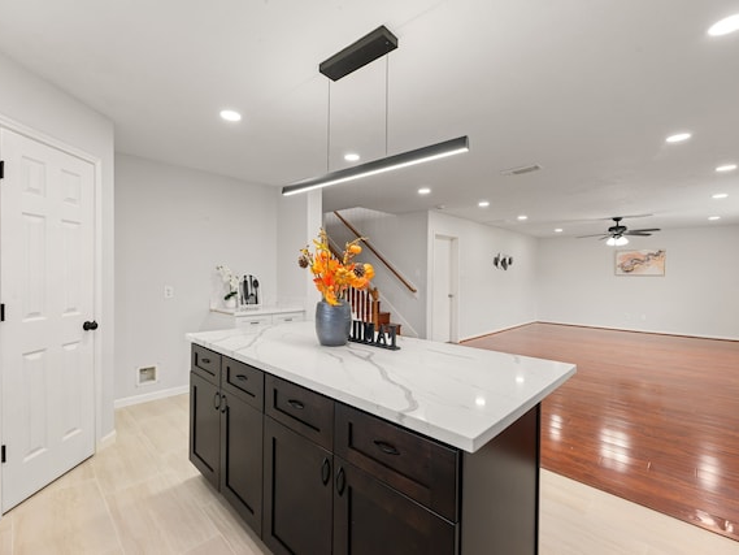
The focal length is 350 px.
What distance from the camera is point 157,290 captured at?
11.9 ft

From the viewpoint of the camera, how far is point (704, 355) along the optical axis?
252 inches

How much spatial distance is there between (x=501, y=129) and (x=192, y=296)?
353 centimetres

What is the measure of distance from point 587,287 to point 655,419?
7.00 meters

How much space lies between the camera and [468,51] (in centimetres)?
189

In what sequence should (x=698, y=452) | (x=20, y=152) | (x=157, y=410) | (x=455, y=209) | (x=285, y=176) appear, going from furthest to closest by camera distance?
(x=455, y=209) → (x=285, y=176) → (x=157, y=410) → (x=698, y=452) → (x=20, y=152)

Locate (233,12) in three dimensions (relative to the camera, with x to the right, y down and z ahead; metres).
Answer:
(-0.63, -1.22, 1.59)

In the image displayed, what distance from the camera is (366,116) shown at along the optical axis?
8.61 feet

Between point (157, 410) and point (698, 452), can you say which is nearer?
point (698, 452)

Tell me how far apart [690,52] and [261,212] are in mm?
4047

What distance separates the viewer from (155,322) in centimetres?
362

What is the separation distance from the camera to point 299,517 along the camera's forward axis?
1424 mm

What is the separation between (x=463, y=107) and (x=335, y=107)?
0.89 m

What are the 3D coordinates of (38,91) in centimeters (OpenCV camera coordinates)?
(-205, -115, 208)

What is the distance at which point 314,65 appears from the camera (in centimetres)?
200

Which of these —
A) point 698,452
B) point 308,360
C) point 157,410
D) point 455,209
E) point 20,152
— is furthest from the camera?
point 455,209

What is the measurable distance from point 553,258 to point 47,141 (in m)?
10.9

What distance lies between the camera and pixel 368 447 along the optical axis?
1159mm

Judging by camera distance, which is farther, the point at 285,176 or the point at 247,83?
the point at 285,176

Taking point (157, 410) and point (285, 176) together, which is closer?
point (157, 410)

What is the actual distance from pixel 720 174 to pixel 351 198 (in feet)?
14.4

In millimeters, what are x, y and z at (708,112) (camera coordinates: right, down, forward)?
(2373, -1161, 2580)

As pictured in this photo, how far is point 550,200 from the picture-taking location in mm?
5480
